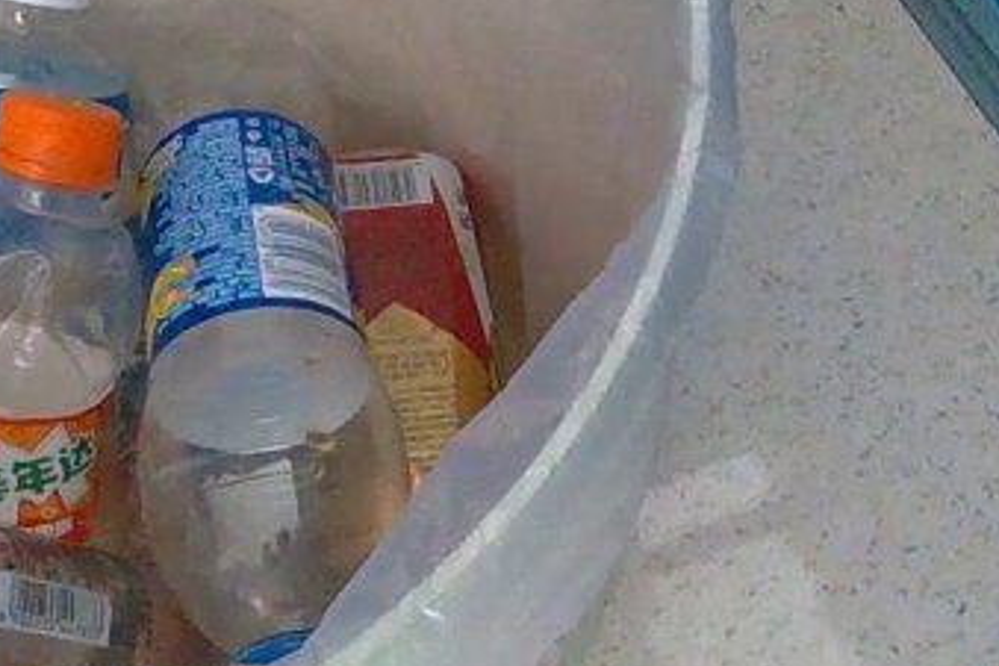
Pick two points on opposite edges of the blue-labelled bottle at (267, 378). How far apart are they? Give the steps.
Actual size ≈ 5.4 cm
Opposite edges: (145, 407), (366, 355)
Apparent size = √((366 − 145)² + (407 − 355)²) = 227 px
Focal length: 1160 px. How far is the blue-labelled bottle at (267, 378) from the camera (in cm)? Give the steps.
Distance = focal length × actual size ÷ apparent size = 1160 × 5.4 ÷ 227 = 27.6 cm
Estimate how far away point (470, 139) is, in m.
0.38
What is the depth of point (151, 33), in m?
0.37
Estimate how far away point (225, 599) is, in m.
0.25
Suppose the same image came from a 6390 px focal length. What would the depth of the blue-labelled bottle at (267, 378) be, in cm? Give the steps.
Distance = focal length × actual size ÷ apparent size = 6390 × 5.4 ÷ 227 = 152.0 cm
